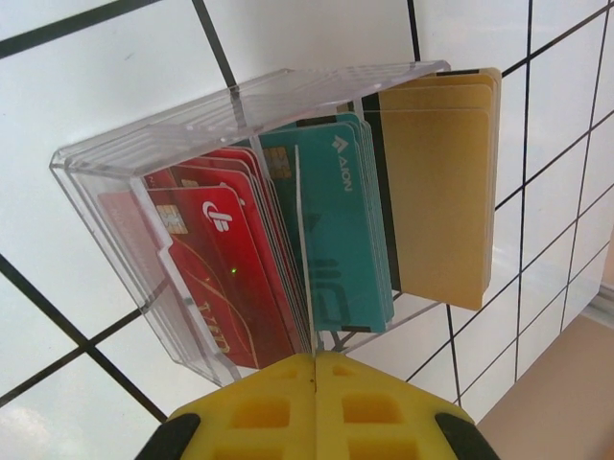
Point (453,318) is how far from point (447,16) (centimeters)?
22.5cm.

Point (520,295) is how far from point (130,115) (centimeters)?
38.7cm.

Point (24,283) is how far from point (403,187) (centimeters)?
13.7cm.

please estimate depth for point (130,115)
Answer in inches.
5.1in.

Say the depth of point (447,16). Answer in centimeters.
19.4cm.

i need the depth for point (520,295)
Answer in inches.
15.0in.

